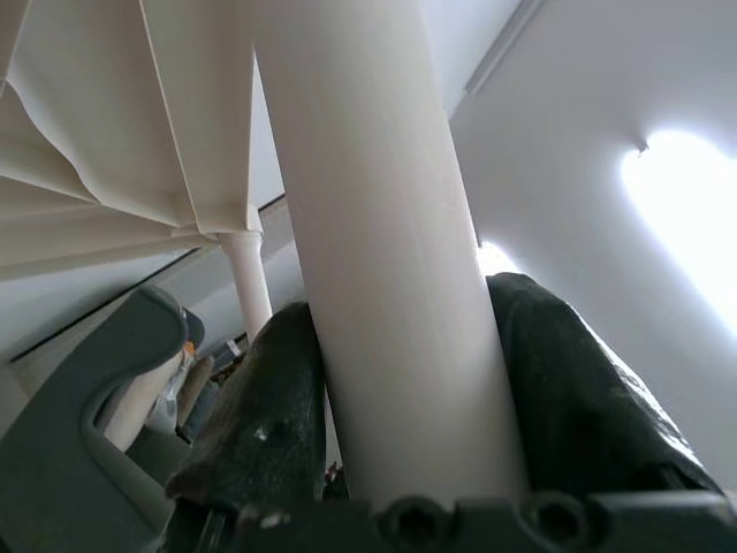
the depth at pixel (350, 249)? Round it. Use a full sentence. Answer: The camera is separated from pixel (350, 249) by 7 centimetres.
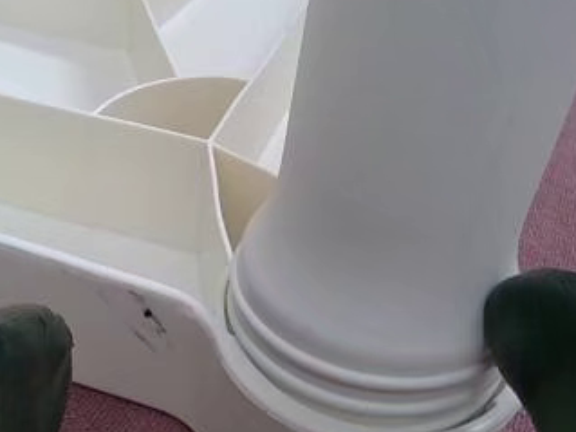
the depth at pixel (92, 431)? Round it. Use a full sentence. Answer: The camera is separated from pixel (92, 431) by 15 centimetres.
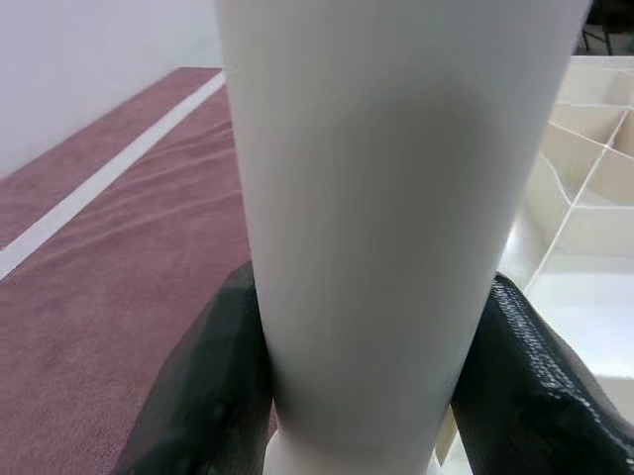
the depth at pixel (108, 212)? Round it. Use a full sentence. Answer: The camera is separated from pixel (108, 212) by 34 centimetres.
